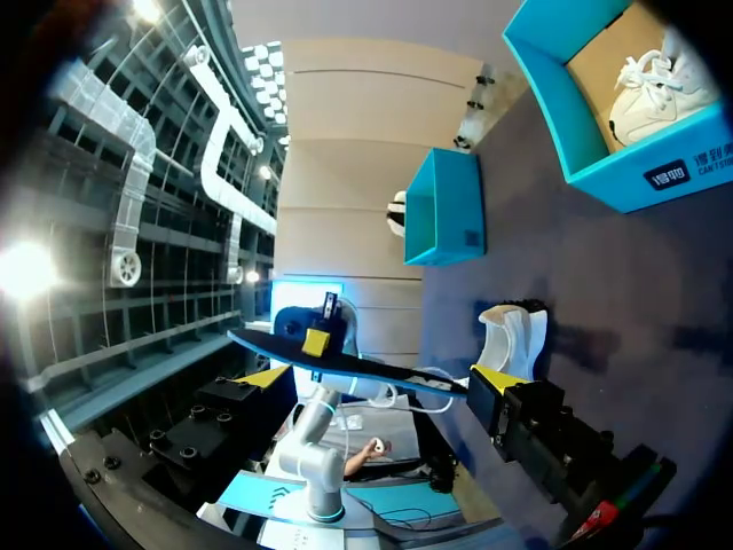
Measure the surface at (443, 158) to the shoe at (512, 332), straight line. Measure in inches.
19.1

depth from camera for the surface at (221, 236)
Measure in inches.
197.7

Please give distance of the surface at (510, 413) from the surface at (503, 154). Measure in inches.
23.3

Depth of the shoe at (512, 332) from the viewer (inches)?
13.8

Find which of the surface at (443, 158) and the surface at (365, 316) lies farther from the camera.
surface at (365, 316)

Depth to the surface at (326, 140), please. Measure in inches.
84.5

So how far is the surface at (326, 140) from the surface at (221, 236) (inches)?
177.9

